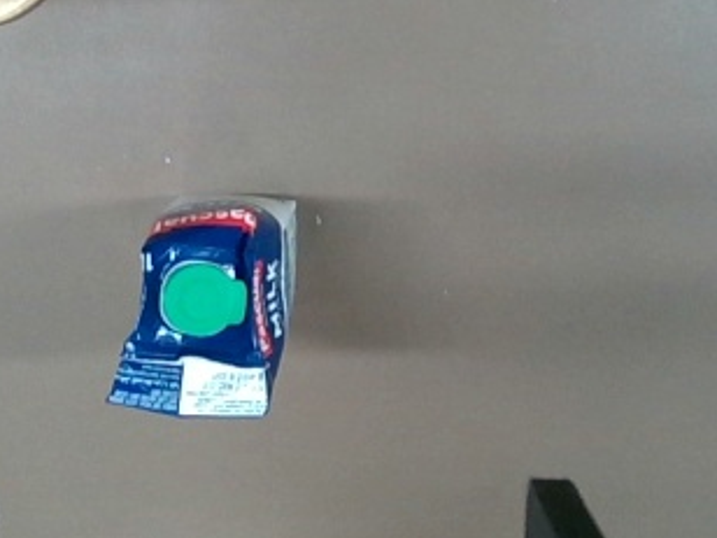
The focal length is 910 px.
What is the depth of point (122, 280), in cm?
58.1
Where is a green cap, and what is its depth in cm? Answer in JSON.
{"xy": [203, 299], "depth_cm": 38.3}
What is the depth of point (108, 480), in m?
0.60
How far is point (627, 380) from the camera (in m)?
0.59
